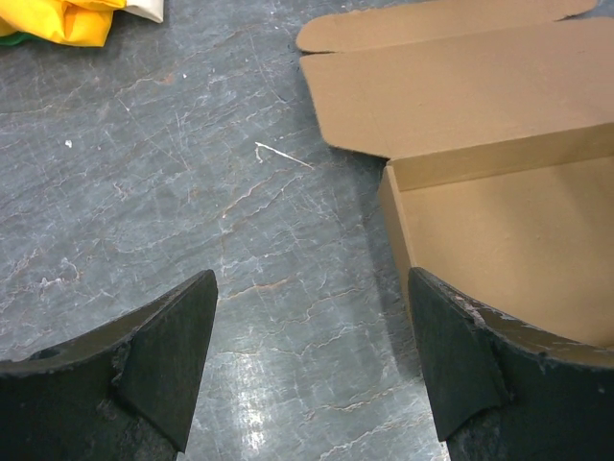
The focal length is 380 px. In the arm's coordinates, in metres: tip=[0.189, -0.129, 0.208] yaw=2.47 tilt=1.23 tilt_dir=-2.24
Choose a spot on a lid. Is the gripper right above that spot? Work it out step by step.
Lid: at (425, 21)
Spot straight below the gripper: (306, 328)
Gap right in the image ≈ 0.140 m
Gap up in the image ≈ 0.348 m
Image right, in the arm's axes = (cos(yaw), sin(yaw)) = (cos(2.47), sin(2.47)) = (-0.783, 0.622)
Image up, in the arm's axes = (-sin(yaw), cos(yaw)) = (-0.622, -0.783)
Move = gap right × image right + gap up × image up = 0.140 × (-0.783, 0.622) + 0.348 × (-0.622, -0.783) = (-0.326, -0.185) m
Goal = tip + move = (0.189, -0.129) + (-0.326, -0.185) = (-0.137, -0.314) m
Length of the move = √((-0.326)² + (-0.185)²) = 0.375 m
Lined up (within 0.02 m)? 0.375 ≥ 0.02, so no
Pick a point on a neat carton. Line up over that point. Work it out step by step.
Neat carton: at (484, 96)
Spot straight below the gripper: (306, 328)
Gap right in the image ≈ 0.174 m
Gap up in the image ≈ 0.212 m
Image right, in the arm's axes = (cos(yaw), sin(yaw)) = (cos(2.47), sin(2.47)) = (-0.783, 0.622)
Image up, in the arm's axes = (-sin(yaw), cos(yaw)) = (-0.622, -0.783)
Move = gap right × image right + gap up × image up = 0.174 × (-0.783, 0.622) + 0.212 × (-0.622, -0.783) = (-0.268, -0.058) m
Goal = tip + move = (0.189, -0.129) + (-0.268, -0.058) = (-0.079, -0.187) m
Length of the move = √((-0.268)² + (-0.058)²) = 0.274 m
Already lined up (within 0.02 m)? 0.274 ≥ 0.02, so no
